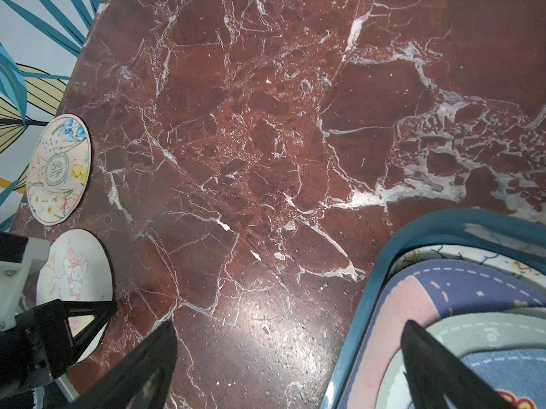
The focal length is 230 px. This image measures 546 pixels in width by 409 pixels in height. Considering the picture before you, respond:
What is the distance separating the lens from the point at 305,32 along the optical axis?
0.256 meters

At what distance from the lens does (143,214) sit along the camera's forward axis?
32.9 cm

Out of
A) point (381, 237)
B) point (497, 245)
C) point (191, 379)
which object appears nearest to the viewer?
point (497, 245)

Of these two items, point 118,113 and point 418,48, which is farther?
point 118,113

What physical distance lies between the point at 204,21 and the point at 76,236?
356 millimetres

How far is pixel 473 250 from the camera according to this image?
0.169 metres

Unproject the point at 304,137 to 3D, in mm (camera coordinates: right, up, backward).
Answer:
(34, 67, -245)

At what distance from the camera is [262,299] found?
0.812ft

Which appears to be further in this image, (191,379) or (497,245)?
(191,379)

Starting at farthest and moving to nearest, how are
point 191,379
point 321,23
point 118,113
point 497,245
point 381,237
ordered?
point 118,113, point 191,379, point 321,23, point 381,237, point 497,245

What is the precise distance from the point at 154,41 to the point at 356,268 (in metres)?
0.410

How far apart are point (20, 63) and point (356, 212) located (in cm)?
61.6

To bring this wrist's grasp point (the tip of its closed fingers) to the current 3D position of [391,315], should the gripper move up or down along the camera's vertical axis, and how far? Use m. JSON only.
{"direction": "down", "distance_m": 0.029}

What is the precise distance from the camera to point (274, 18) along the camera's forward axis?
0.274 meters

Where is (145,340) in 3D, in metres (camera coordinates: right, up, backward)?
(-0.045, -0.045, -0.086)

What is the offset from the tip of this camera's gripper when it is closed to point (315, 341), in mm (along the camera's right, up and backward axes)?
(36, -74, -126)

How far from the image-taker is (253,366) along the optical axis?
24.5 centimetres

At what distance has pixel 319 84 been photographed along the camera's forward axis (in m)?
0.244

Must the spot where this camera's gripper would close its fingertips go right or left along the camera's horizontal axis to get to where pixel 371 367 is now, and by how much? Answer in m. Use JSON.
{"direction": "right", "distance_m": 0.067}

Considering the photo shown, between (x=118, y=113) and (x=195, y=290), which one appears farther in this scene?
(x=118, y=113)

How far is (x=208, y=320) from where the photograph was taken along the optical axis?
271 mm

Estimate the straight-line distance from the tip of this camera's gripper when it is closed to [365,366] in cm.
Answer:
10.9

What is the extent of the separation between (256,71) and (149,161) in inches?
7.39

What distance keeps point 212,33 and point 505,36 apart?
12.50 inches

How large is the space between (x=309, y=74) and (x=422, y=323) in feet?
0.805

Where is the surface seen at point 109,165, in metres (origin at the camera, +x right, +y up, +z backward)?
(-0.248, 0.056, -0.367)

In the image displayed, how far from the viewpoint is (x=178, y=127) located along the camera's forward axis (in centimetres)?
31.8
